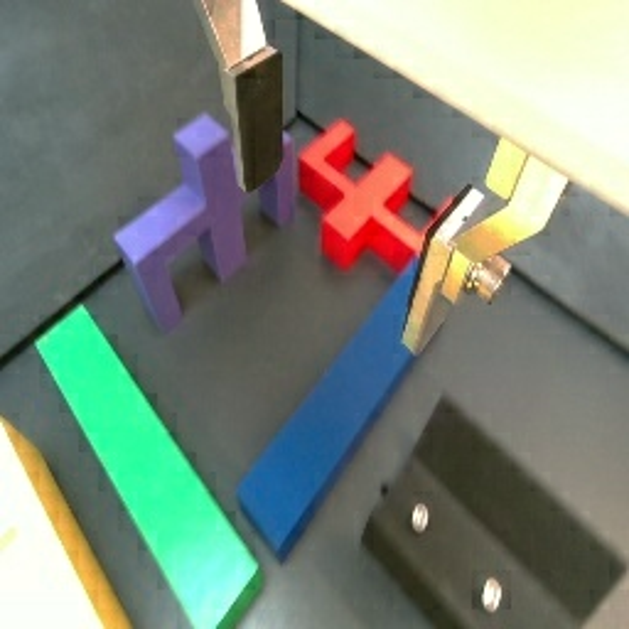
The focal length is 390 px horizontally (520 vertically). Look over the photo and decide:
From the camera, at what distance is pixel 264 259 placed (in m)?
0.360

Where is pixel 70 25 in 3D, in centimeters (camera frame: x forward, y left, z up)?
(32.0, 19.9, 18.4)

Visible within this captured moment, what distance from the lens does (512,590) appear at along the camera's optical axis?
0.759 ft

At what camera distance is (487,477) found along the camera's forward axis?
0.244 meters

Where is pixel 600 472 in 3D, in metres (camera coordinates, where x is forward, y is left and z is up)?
(0.270, -0.208, -0.083)

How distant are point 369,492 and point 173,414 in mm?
151

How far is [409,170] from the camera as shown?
0.373 metres

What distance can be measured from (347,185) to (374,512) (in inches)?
9.08

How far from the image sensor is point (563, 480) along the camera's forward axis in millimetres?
268

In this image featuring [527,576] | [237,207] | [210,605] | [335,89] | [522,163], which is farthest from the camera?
[335,89]

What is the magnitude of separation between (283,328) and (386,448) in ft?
0.365

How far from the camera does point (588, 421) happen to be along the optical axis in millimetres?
287

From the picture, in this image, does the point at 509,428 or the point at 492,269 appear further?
the point at 509,428

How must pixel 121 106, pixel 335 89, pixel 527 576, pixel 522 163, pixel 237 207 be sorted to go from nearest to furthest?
1. pixel 522 163
2. pixel 527 576
3. pixel 237 207
4. pixel 121 106
5. pixel 335 89

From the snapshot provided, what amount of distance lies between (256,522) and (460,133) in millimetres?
317

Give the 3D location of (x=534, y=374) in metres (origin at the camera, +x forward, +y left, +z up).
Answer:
(0.305, -0.182, -0.034)

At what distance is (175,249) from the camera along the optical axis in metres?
0.290

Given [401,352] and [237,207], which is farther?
[237,207]

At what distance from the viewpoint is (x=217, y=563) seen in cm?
21.0

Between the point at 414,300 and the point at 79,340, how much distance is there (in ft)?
0.807

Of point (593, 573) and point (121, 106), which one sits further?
point (121, 106)

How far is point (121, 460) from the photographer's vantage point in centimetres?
23.6

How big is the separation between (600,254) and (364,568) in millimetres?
266
